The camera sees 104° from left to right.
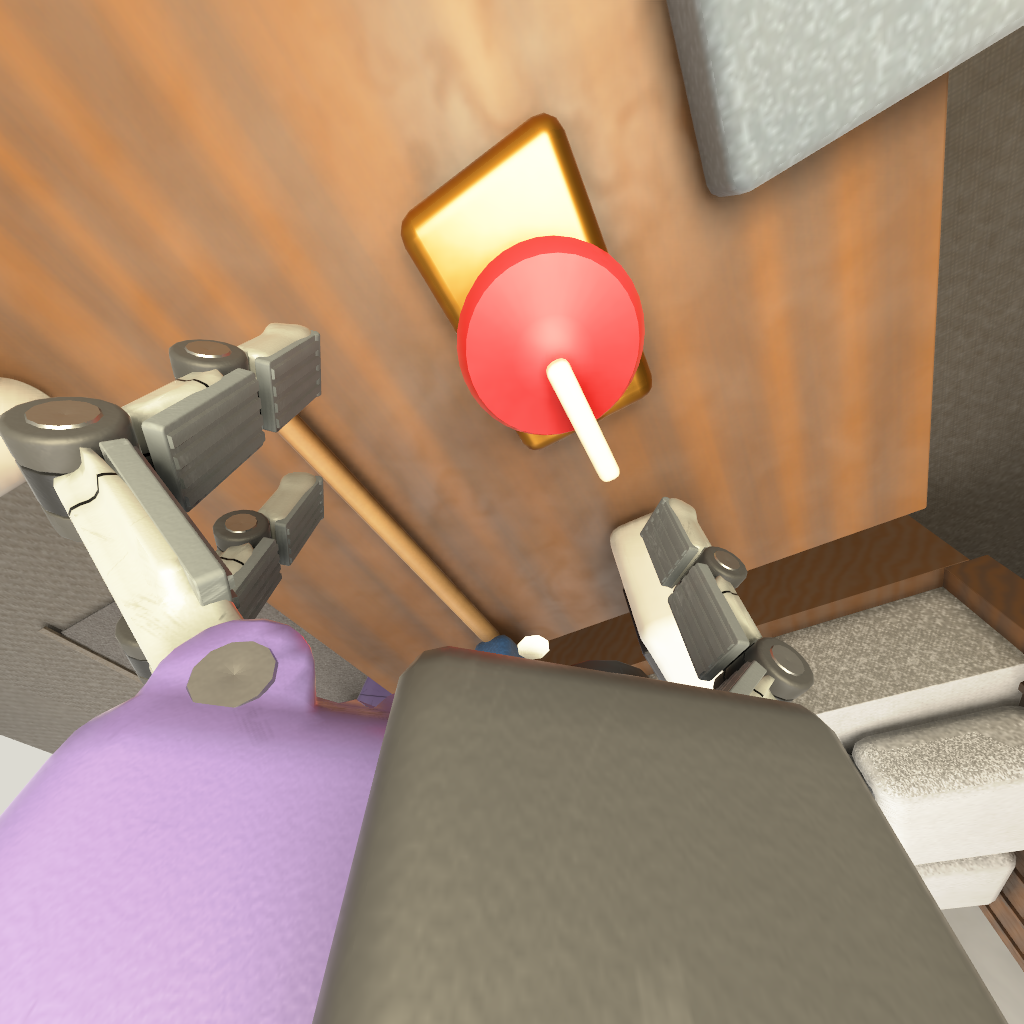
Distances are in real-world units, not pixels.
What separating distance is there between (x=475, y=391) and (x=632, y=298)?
6.1 centimetres

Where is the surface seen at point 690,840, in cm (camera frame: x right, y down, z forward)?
(0.9, 1.7, 2.0)

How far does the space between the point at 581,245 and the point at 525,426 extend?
6.0 cm

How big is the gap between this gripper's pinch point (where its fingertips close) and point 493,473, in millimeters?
121

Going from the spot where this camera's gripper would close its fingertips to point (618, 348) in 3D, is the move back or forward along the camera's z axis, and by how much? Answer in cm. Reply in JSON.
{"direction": "back", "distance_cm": 1.8}

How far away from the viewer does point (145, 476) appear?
0.06 meters

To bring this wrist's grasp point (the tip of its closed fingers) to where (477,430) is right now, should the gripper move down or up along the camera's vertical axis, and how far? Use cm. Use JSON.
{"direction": "up", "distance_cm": 3.9}

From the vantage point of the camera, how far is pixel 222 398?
0.08m

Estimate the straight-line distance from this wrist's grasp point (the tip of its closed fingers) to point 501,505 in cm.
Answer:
13.6

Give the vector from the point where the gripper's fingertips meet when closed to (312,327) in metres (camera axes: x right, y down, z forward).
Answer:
(-0.104, -0.088, 0.066)

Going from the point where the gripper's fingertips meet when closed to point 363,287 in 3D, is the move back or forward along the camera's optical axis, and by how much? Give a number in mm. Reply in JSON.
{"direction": "forward", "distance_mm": 55}

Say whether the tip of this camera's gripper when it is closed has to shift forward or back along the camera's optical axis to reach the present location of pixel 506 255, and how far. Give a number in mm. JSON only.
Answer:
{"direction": "back", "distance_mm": 26}

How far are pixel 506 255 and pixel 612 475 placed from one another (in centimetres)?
8.2

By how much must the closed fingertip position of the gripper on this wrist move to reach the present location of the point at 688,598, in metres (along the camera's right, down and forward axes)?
(0.063, 0.041, -0.024)

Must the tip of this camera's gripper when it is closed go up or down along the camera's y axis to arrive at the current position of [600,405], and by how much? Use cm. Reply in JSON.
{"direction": "up", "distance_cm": 2.7}

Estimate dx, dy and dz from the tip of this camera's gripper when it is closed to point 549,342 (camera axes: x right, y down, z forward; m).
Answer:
(0.018, -0.041, -0.026)

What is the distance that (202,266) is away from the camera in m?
0.20

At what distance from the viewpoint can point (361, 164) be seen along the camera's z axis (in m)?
0.18

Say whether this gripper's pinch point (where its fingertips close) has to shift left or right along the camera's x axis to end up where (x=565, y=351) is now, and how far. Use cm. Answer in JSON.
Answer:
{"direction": "right", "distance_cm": 2.3}

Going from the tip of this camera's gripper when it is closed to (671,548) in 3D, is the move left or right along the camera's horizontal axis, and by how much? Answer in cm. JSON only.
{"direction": "right", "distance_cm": 6.3}
